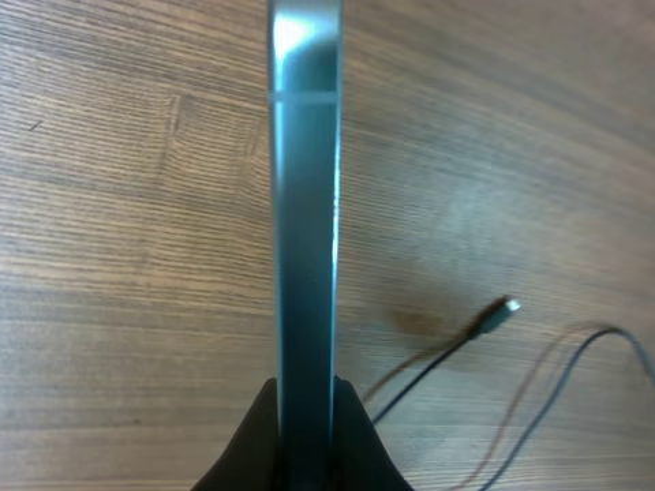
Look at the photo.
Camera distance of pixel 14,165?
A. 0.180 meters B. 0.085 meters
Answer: A.
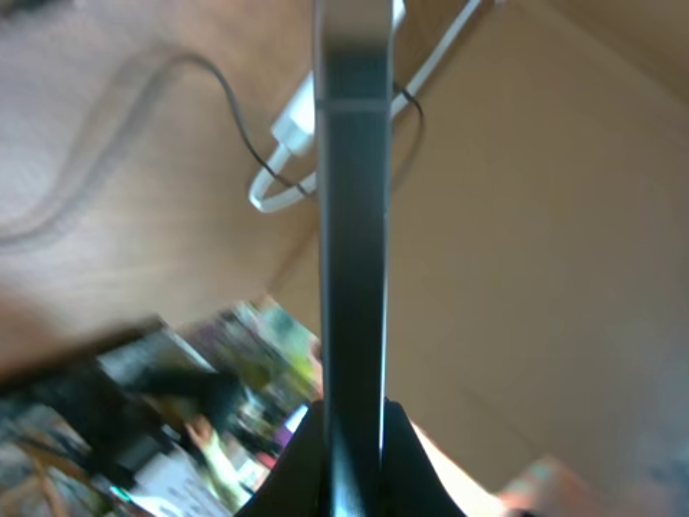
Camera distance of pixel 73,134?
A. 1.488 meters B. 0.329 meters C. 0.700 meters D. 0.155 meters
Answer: B.
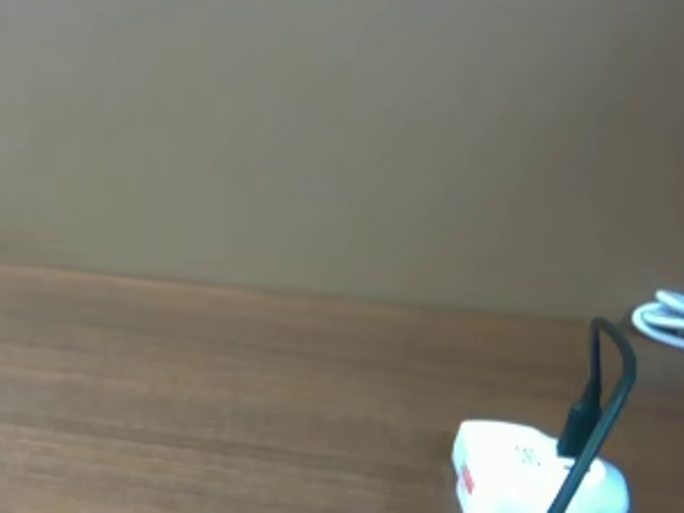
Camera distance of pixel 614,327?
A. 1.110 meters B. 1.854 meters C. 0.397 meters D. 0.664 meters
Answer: D.
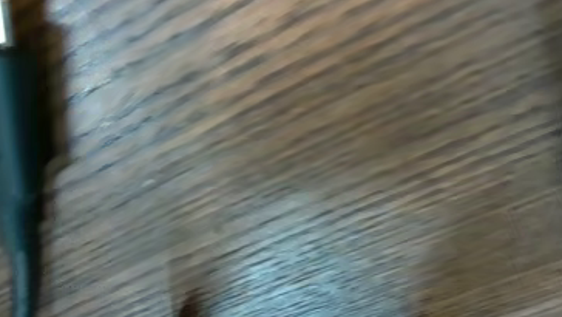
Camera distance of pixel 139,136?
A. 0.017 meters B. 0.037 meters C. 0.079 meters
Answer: C.
